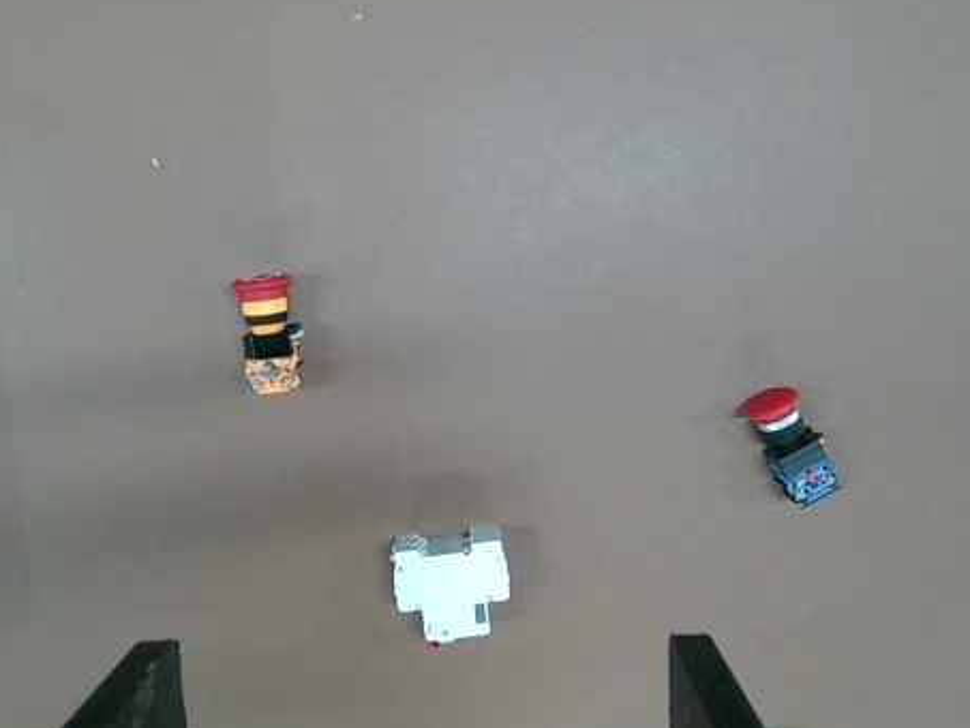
**What's the distance to the white breaker from the camera position? (in inches) Use a full sentence.**
The depth at the white breaker is 22.1 in.

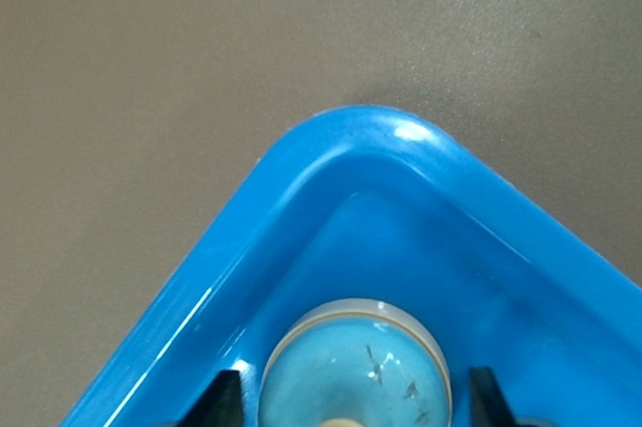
**What's the distance to the bell from the camera position? (in inches) Use a full sentence.**
The depth at the bell is 5.1 in.

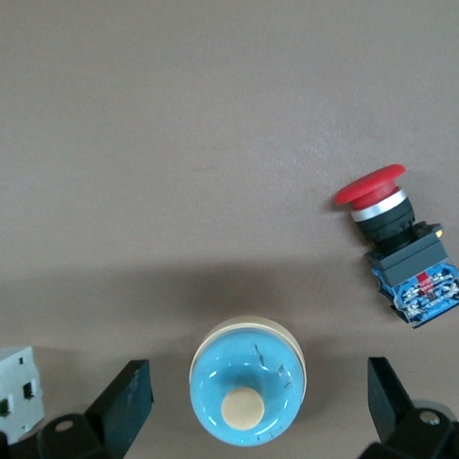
**What's the distance to the red push button from the camera position? (in inches) Use a full sentence.**
The depth at the red push button is 7.1 in.

